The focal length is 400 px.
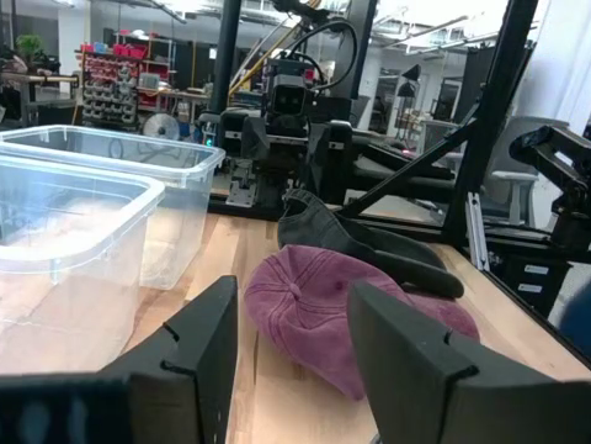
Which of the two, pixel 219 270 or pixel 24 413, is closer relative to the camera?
pixel 24 413

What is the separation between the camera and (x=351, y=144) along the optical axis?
0.60 m

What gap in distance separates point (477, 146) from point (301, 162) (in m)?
0.22

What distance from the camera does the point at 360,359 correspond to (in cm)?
9.7

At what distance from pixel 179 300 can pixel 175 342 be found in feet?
0.95

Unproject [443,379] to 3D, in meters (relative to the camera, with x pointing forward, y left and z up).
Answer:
(0.064, -0.023, -0.024)

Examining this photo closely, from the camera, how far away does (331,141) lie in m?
0.59

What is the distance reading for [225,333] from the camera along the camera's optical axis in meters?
0.08

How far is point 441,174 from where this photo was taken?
1.973 feet

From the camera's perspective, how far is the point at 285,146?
0.54 meters

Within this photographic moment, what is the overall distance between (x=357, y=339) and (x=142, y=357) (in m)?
0.05

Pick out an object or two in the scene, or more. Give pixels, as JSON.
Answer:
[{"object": "maroon cap", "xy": [339, 307]}]

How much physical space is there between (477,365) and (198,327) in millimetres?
47

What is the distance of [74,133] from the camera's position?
0.43 m

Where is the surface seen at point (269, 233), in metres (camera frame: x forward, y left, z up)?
(0.497, 0.034, -0.015)

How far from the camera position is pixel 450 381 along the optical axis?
0.06 m

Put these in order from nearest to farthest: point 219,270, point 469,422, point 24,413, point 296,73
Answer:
point 24,413 → point 469,422 → point 219,270 → point 296,73

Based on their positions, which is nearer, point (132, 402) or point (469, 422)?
point (132, 402)
